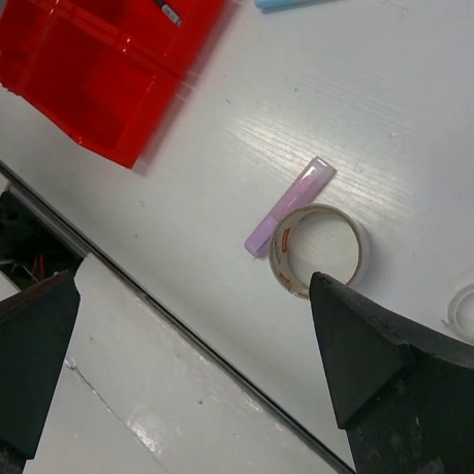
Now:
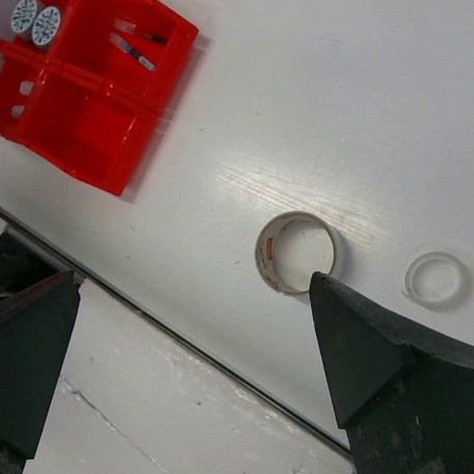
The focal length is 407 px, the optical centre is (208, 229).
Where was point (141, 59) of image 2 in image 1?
[166, 8]
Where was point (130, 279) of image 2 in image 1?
[137, 259]
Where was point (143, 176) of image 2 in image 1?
[157, 146]
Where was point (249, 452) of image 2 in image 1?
[249, 459]
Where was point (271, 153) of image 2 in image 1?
[306, 138]
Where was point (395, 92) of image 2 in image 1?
[466, 80]
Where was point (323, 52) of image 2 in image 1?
[383, 20]
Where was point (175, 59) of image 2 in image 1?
[204, 13]
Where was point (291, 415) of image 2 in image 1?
[298, 429]
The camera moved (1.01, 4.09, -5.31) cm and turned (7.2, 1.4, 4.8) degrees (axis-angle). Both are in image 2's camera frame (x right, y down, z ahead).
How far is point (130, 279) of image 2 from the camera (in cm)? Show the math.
Match in image 1: (137, 259)
Lens distortion: small
With the camera's turn undone = (137, 259) rotated by (-7.2, -1.4, -4.8) degrees = (130, 318)
Disparity in y = 318 − 279 = 39 px
Pixels from centre = 318 − 229 = 89 px
Depth = (focal length × move down − pixels from centre × move ahead) ÷ disparity = (407 × 4.09 − 89 × (-5.31)) ÷ 39 = (1664.63 − (-472.59)) ÷ 39 = 2137.22 ÷ 39 = 54.8 cm
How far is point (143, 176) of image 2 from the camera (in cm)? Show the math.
Match in image 1: (157, 146)
Lens distortion: small
With the camera's turn undone = (157, 146) rotated by (-7.2, -1.4, -4.8) degrees = (143, 203)
Disparity in y = 203 − 176 = 27 px
Pixels from centre = 203 − 229 = -26 px
Depth = (focal length × move down − pixels from centre × move ahead) ÷ disparity = (407 × 4.09 − (-26) × (-5.31)) ÷ 27 = (1664.63 − 138.06) ÷ 27 = 1526.57 ÷ 27 = 56.5 cm
